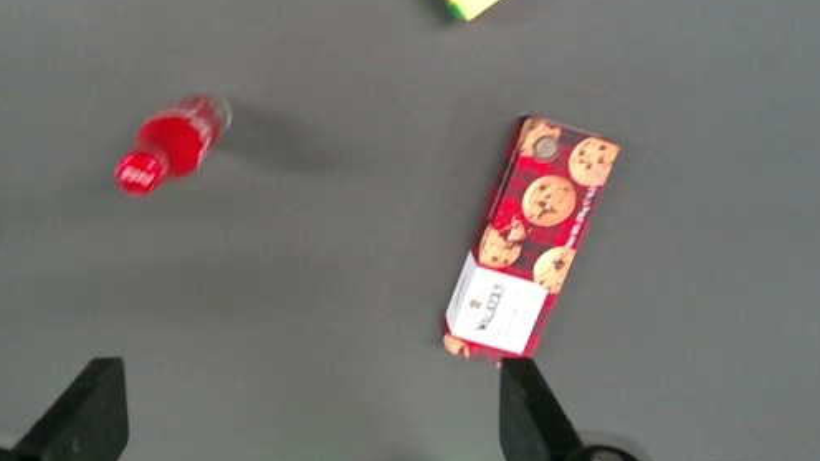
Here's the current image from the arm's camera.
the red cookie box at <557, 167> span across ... 0.091 meters.
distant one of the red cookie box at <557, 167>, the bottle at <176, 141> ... The red cookie box.
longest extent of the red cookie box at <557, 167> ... 0.237 meters.
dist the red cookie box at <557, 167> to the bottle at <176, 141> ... 0.331 meters.
